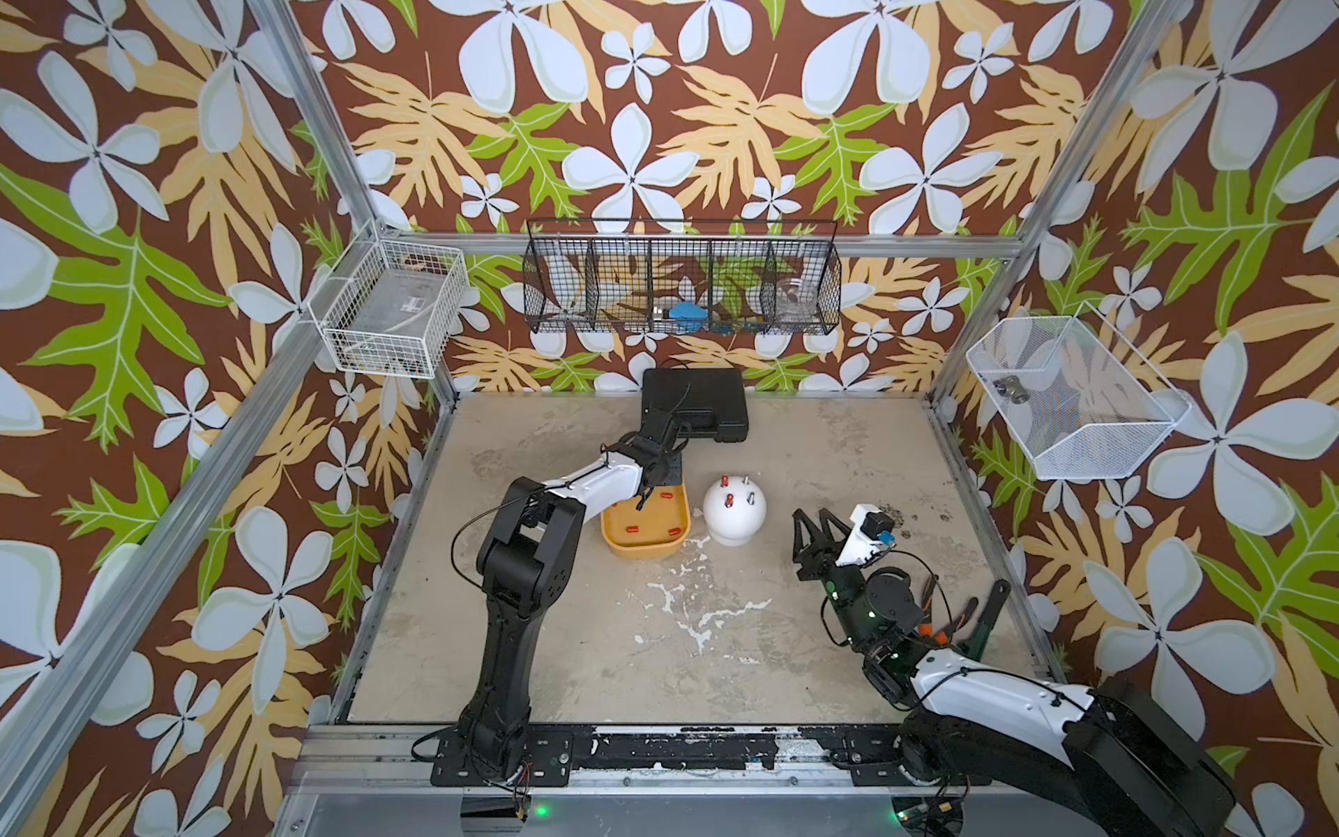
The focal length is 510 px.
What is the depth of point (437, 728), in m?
0.720
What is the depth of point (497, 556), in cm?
57.2
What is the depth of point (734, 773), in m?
0.745
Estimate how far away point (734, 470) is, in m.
1.091
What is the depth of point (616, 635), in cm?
87.5
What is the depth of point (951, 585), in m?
0.933
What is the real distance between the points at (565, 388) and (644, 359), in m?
0.220
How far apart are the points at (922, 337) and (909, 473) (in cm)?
31.0
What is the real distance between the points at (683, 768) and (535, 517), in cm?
45.2
